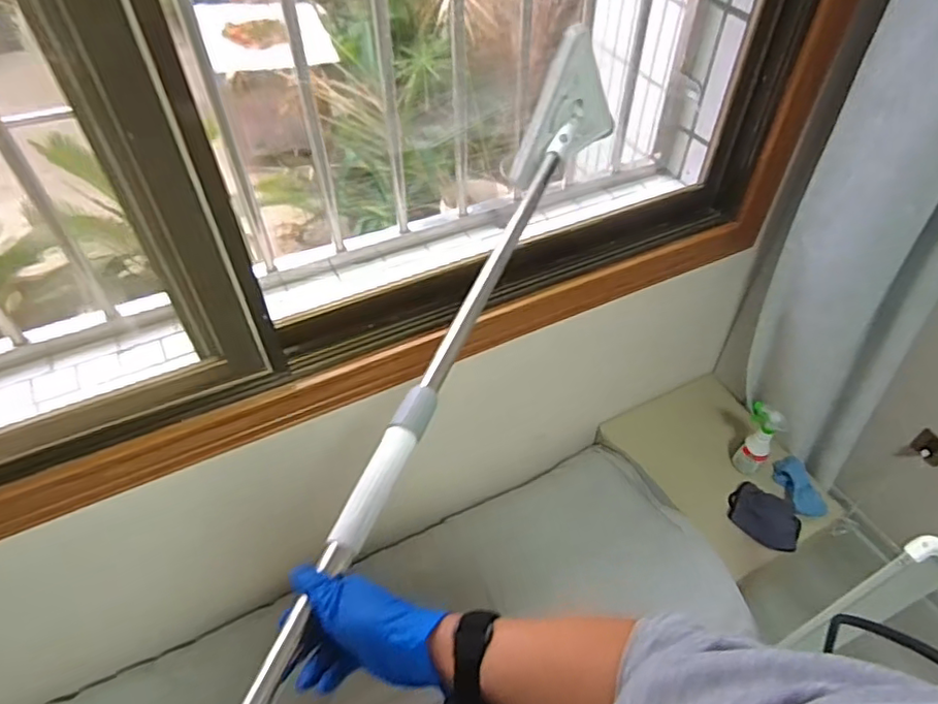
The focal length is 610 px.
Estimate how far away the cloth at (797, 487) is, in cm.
148.7
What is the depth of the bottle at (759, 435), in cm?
146.0
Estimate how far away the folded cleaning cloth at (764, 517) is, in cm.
144.6
